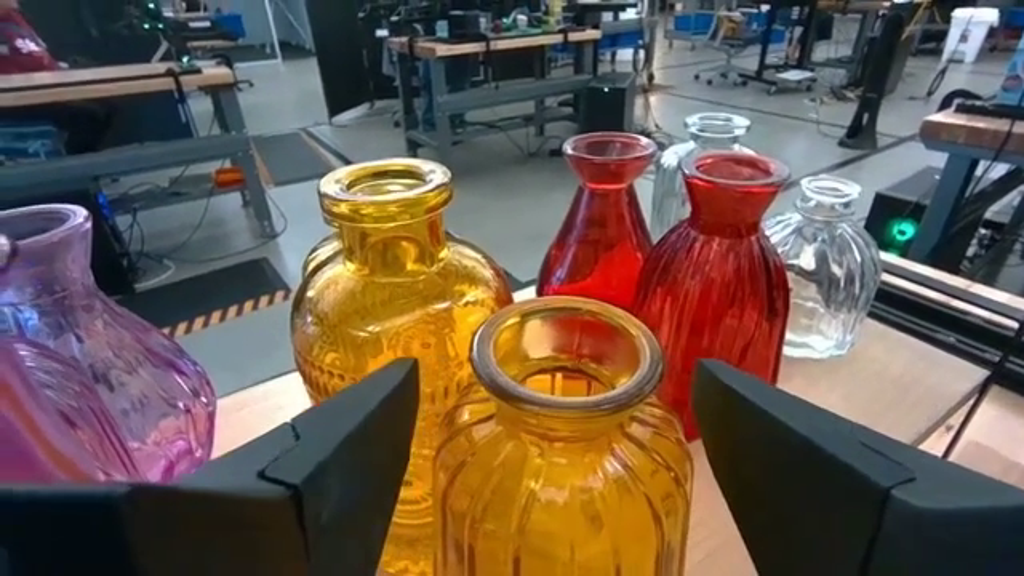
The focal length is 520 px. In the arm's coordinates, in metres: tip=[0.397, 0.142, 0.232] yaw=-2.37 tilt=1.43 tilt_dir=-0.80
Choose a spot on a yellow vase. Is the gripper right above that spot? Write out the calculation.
Yellow vase: pixel (562, 440)
Going straight down, the gripper lands at: (563, 382)
Error right in the image: about -0.002 m
Error up in the image: about -0.019 m
Image right, in the arm's axes = (cos(yaw), sin(yaw)) = (cos(-2.37), sin(-2.37)) = (-0.717, -0.697)
Image up, in the arm's axes = (-sin(yaw), cos(yaw)) = (0.697, -0.717)
Move = error right * image right + error up * image up = -0.002 * (-0.717, -0.697) + (-0.019) * (0.697, -0.717) = (-0.012, 0.015) m
Goal = tip + move = (0.397, 0.142) + (-0.012, 0.015) = (0.385, 0.157) m
Distance to move = sqrt((-0.012)^2 + 0.015^2) = 0.019 m
Lined up (within 0.02 m)? 0.019 < 0.02, so yes
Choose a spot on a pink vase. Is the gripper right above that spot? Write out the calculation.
Pink vase: pixel (88, 376)
Going straight down, the gripper lands at: (563, 382)
Error right in the image: about -0.141 m
Error up in the image: about 0.038 m
Image right, in the arm's axes = (cos(yaw), sin(yaw)) = (cos(-2.37), sin(-2.37)) = (-0.717, -0.697)
Image up, in the arm's axes = (-sin(yaw), cos(yaw)) = (0.697, -0.717)
Move = error right * image right + error up * image up = -0.141 * (-0.717, -0.697) + 0.038 * (0.697, -0.717) = (0.128, 0.071) m
Goal = tip + move = (0.397, 0.142) + (0.128, 0.071) = (0.525, 0.213) m
Distance to move = sqrt(0.128^2 + 0.071^2) = 0.146 m
Lined up (within 0.02 m)? 0.146 >= 0.02, so no
